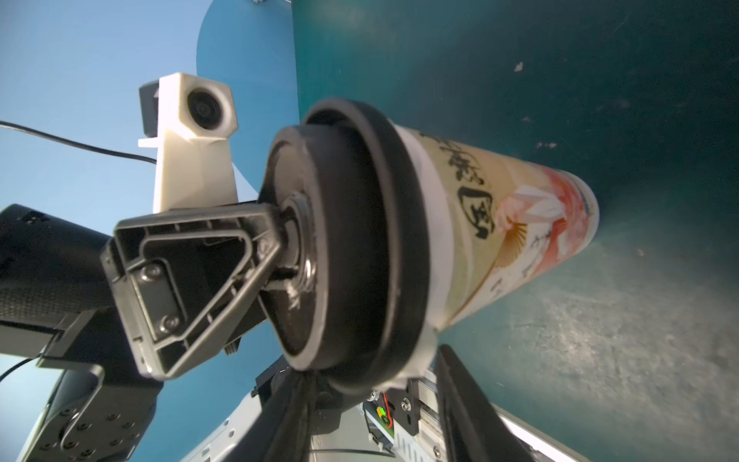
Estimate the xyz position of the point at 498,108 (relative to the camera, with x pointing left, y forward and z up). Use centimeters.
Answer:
(-10.7, 21.4, 8.9)

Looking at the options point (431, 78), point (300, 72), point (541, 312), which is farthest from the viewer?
point (300, 72)

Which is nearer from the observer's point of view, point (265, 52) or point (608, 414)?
point (608, 414)

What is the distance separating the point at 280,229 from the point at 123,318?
0.322 ft

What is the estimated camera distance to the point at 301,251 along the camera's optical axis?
8.0 cm

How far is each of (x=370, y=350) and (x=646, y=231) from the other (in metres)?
0.176

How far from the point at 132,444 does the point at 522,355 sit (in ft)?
1.114

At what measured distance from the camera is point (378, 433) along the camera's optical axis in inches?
14.79

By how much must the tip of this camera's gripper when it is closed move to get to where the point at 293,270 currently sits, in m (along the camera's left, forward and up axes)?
(0.026, -0.008, 0.036)

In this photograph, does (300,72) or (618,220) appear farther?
(300,72)

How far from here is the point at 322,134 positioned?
0.238ft

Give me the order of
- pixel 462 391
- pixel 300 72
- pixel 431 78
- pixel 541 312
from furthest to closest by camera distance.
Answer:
pixel 300 72, pixel 431 78, pixel 541 312, pixel 462 391

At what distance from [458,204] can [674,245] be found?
15.1 cm

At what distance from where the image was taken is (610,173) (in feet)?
0.517

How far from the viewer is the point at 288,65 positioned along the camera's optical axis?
2.075 feet

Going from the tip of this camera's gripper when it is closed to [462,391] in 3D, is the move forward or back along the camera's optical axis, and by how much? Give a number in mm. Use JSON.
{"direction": "back", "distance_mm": 20}

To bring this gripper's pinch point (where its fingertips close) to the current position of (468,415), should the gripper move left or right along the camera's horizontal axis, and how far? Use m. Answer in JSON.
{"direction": "right", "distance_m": 0.026}

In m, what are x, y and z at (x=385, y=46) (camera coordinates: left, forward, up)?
(-0.022, 0.332, 0.212)

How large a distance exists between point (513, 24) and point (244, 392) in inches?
29.34

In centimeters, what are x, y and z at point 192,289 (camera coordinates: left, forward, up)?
(7.9, 11.5, -2.7)

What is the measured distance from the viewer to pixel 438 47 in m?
0.262

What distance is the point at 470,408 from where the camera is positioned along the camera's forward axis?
7.0cm

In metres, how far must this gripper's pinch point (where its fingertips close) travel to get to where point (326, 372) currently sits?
0.020

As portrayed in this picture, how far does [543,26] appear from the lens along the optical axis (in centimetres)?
18.4

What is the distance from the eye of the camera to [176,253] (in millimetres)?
115

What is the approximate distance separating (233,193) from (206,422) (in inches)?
24.64

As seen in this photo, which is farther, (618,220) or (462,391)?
(618,220)
